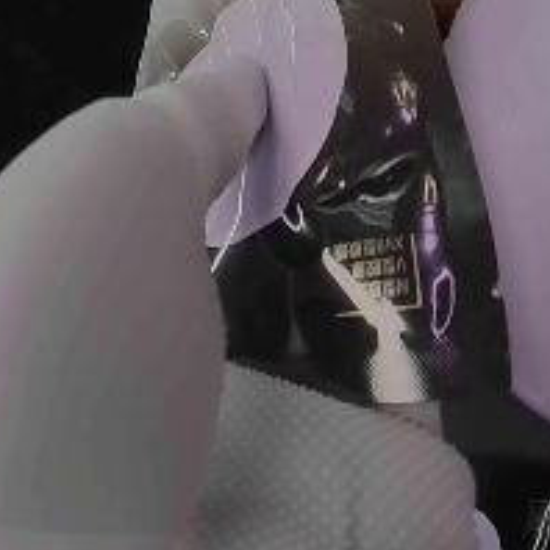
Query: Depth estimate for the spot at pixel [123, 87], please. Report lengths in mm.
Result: 627 millimeters
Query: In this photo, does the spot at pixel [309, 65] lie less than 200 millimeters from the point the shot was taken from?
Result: yes
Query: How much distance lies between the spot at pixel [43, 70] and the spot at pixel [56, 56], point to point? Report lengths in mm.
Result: 39 millimeters
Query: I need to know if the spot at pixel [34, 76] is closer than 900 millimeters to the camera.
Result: yes
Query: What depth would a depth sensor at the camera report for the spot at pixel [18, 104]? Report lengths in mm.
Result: 579 millimeters
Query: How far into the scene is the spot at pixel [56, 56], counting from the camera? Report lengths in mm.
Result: 613 millimeters
